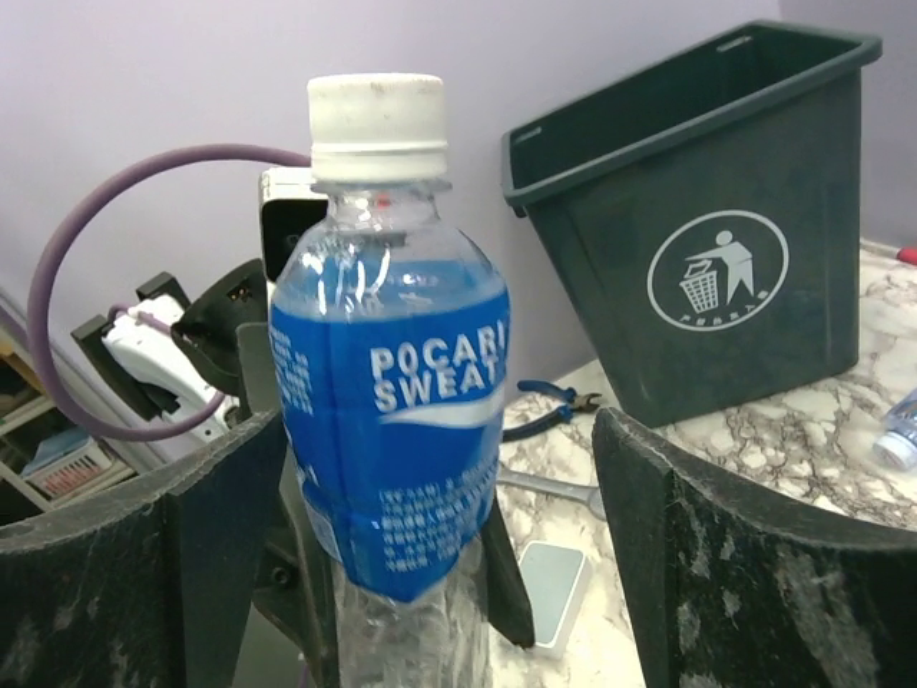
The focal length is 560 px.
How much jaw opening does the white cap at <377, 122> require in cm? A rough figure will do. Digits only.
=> 3
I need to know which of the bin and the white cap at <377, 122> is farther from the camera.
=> bin
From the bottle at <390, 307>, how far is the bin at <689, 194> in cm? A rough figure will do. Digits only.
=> 46
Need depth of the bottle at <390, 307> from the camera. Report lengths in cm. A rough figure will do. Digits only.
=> 11
